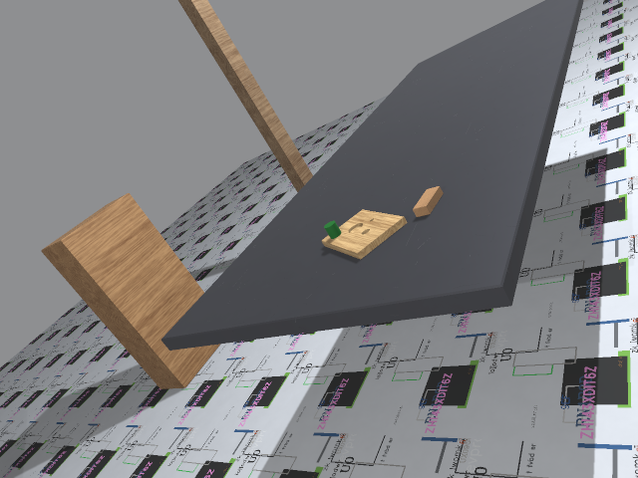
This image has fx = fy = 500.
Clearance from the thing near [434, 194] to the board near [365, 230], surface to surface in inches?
0.6
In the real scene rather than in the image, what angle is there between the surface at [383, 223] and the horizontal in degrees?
0
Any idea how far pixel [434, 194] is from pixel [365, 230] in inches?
4.8
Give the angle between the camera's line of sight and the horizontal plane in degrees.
19
